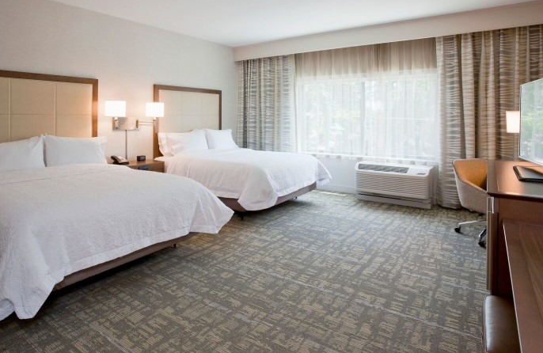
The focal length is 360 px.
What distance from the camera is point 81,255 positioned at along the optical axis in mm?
2415

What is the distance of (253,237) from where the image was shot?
12.9ft

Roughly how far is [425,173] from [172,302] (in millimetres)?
4065

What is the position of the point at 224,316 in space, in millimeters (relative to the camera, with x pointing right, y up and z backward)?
(-311, -921, -2326)

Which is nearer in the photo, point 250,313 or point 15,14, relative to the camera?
point 250,313

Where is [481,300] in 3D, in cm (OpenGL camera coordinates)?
(149, -88, -258)

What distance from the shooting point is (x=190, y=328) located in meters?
2.18

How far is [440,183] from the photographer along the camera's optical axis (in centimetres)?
534

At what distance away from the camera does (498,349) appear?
1.23 m

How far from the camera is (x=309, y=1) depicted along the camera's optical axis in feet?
14.0

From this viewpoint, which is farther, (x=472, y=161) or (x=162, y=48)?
(x=162, y=48)

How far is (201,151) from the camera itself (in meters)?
5.50

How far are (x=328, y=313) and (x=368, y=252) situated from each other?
1288 millimetres

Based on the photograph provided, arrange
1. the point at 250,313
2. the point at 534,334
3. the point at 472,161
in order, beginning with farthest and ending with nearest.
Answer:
the point at 472,161, the point at 250,313, the point at 534,334

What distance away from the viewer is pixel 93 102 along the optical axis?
15.2 feet

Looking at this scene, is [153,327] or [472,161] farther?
[472,161]

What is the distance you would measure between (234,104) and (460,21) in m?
3.98

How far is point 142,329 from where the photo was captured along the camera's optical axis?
215cm

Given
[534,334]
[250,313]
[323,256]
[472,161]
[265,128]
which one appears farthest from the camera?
[265,128]

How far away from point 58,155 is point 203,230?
1.96 meters

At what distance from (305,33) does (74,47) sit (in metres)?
3.43

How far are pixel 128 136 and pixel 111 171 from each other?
1.71m

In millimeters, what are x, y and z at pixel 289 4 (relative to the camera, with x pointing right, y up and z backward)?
(210, 2062, -4337)
